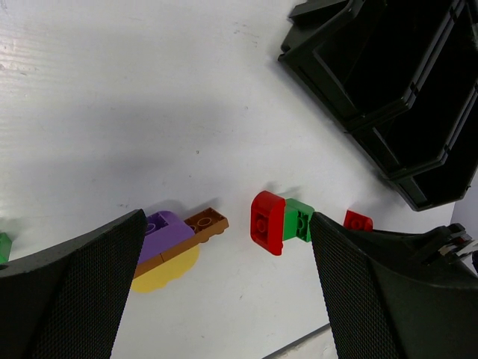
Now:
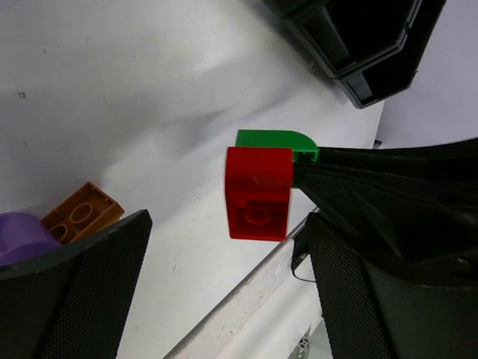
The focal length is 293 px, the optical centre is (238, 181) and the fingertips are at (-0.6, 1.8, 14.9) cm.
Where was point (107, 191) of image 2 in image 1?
[221, 213]
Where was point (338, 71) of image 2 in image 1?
[391, 174]
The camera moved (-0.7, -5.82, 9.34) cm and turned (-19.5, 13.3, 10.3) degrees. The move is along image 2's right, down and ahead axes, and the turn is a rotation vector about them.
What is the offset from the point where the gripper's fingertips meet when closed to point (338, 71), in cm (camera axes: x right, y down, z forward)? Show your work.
In image 1: (391, 174)
Lens distortion: small
Corrected for the turn = (391, 174) rotated by (19.5, -13.3, -10.3) degrees = (308, 53)
Parallax in x = 308 - 338 = -30 px
Pixels from centre = 308 - 238 = 70 px
Depth = (focal length × move right - pixels from centre × move ahead) / parallax = (293 × (-0.7) - 70 × 9.34) / (-30) = (-205.1 - 653.8) / (-30) = -858.9 / (-30) = 28.6 cm
Right of the camera ≈ 9.9 cm
Down from the camera ≈ -10.8 cm
From the fingertips = (right, down, depth) - fingertips = (9.9, -10.8, 28.6) - (-0.6, 1.8, 14.9) = (10.5, -12.6, 13.7) cm
Would the fingertips close on that exact spot? no
